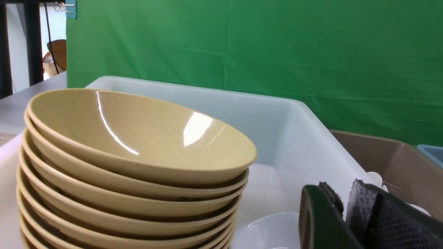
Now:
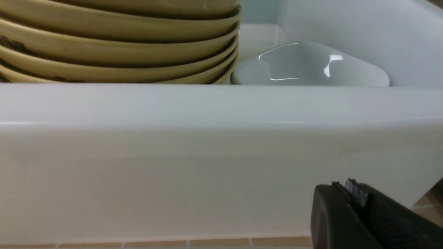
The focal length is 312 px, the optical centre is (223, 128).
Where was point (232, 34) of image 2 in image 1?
[231, 218]
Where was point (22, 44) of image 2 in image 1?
[58, 230]
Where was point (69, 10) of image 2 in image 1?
[104, 217]
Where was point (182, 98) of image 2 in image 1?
out of view
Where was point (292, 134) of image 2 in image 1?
out of view
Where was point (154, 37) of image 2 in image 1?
[166, 233]
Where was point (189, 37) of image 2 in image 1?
[195, 230]
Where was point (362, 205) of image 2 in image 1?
on the gripper
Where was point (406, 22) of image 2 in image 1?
hidden
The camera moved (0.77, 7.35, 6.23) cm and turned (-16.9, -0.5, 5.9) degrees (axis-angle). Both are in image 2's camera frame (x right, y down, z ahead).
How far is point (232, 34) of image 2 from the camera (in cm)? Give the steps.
Same point in image 1: (231, 218)
Lens distortion: small
Corrected for the turn = (231, 218) rotated by (16.9, 0.5, -5.9) degrees = (238, 122)
Disparity in y = 122 − 34 = 88 px
Pixels from centre = 122 − 128 = -6 px
Depth = (focal length × move down − pixels from centre × move ahead) / disparity = (312 × 7.35 − (-6) × 6.23) / 88 = (2293.2 − (-37.38)) / 88 = 2330.58 / 88 = 26.5 cm
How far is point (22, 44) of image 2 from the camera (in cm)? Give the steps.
Same point in image 1: (58, 230)
Lens distortion: small
Corrected for the turn = (58, 230) rotated by (16.9, 0.5, -5.9) degrees = (77, 150)
Disparity in y = 150 − 44 = 106 px
Pixels from centre = 150 − 128 = 22 px
Depth = (focal length × move down − pixels from centre × move ahead) / disparity = (312 × 7.35 − 22 × 6.23) / 106 = (2293.2 − 137.06) / 106 = 2156.14 / 106 = 20.3 cm
